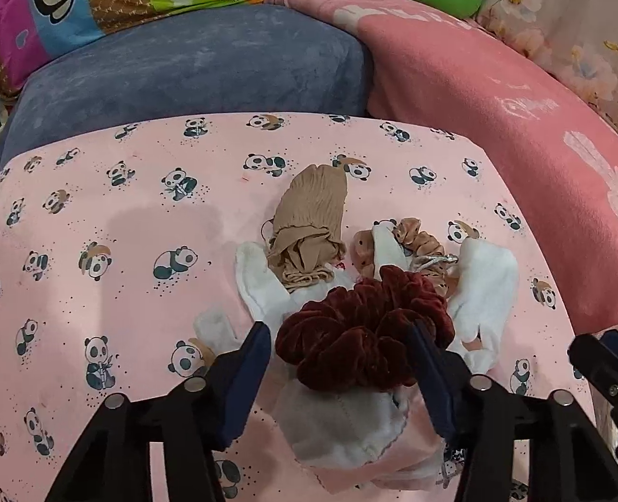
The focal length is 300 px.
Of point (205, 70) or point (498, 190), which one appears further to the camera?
point (205, 70)

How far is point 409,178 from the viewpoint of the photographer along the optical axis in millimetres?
255

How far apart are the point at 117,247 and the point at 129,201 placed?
43mm

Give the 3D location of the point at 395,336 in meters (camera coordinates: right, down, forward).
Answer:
(0.036, 0.036, 0.117)

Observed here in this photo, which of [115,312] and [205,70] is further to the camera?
[205,70]

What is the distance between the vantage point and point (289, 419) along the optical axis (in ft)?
0.357

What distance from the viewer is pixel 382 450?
3.90 inches

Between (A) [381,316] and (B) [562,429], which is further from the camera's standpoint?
(A) [381,316]

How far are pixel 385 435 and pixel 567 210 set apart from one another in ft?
1.251

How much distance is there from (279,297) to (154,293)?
0.087m

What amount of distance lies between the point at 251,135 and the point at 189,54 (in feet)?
0.960

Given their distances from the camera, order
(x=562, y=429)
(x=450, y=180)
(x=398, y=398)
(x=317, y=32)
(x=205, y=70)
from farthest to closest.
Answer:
(x=317, y=32)
(x=205, y=70)
(x=450, y=180)
(x=398, y=398)
(x=562, y=429)

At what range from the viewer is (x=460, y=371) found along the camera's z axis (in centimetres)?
7.7

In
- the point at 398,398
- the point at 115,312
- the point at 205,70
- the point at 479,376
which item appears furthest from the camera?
the point at 205,70

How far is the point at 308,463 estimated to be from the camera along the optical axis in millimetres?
97

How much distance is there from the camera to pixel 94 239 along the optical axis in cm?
18.8

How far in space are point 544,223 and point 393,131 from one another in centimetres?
25.7

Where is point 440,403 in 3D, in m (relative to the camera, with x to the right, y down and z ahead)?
(0.037, 0.045, 0.071)

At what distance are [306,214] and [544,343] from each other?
22.3 centimetres

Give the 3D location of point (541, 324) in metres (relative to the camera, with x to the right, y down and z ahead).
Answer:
(0.199, 0.065, 0.191)

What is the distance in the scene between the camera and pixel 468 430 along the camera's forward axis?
0.058 m

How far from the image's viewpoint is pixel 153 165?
0.230m

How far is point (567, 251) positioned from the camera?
29.6 centimetres
